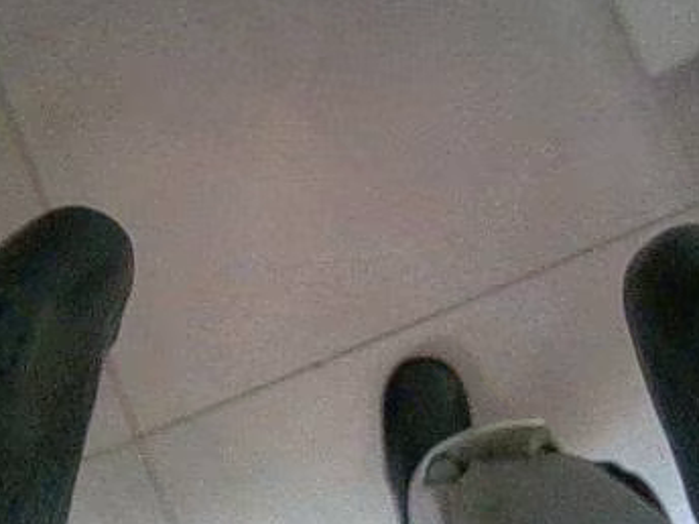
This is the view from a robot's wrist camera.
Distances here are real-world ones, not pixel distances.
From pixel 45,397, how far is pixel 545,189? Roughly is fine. Close to 59 cm.
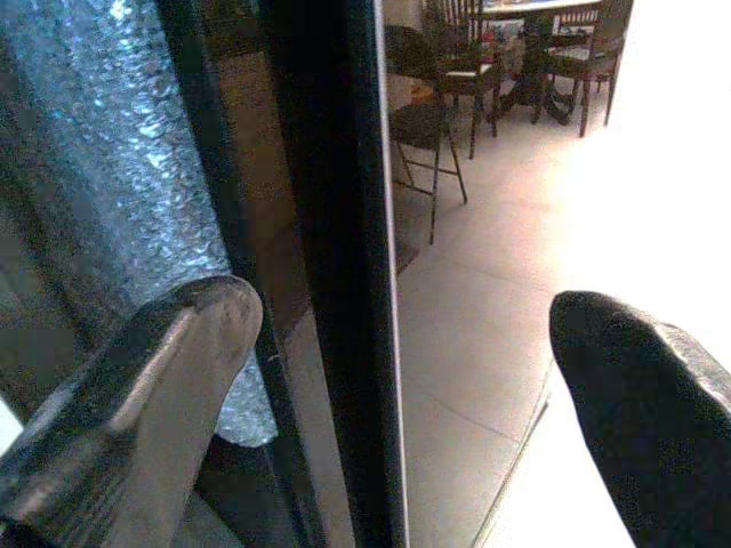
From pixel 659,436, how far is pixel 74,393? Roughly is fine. Close to 8 cm.
